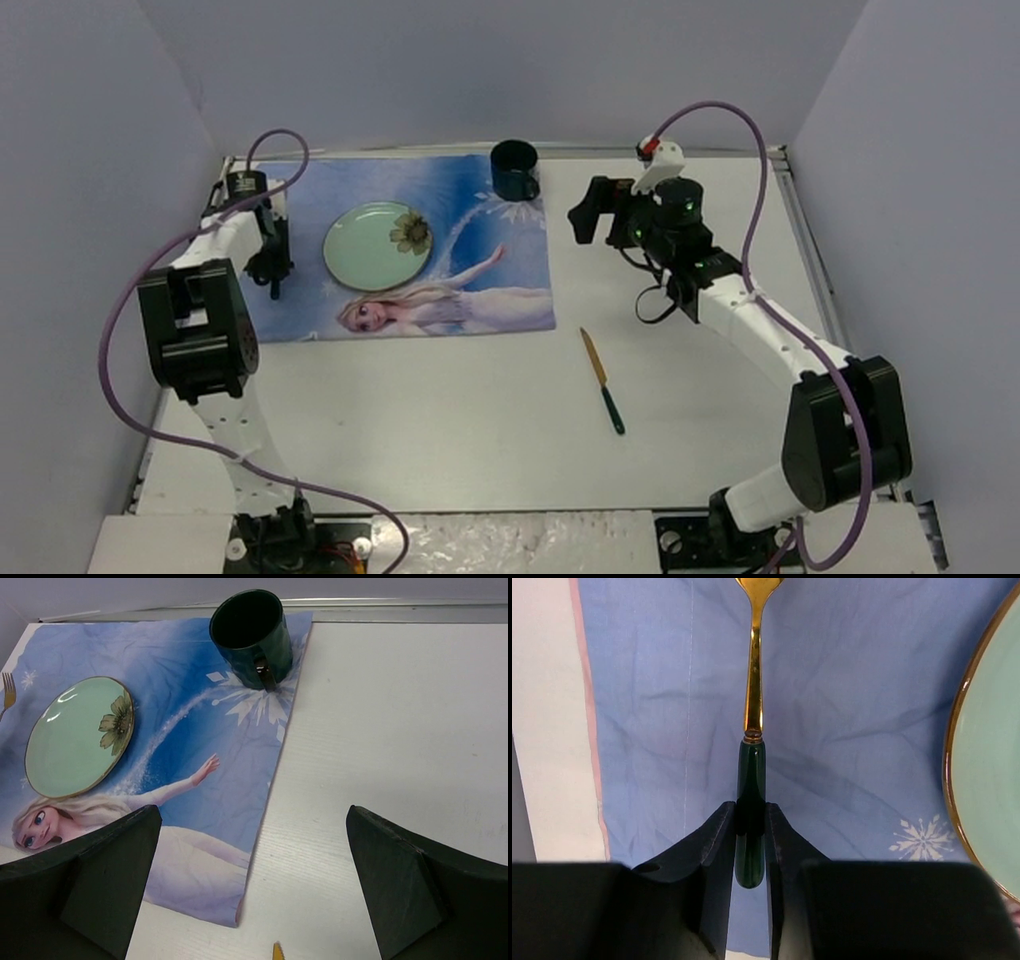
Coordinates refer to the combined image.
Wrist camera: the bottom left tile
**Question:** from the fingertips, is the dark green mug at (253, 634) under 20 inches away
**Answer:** yes

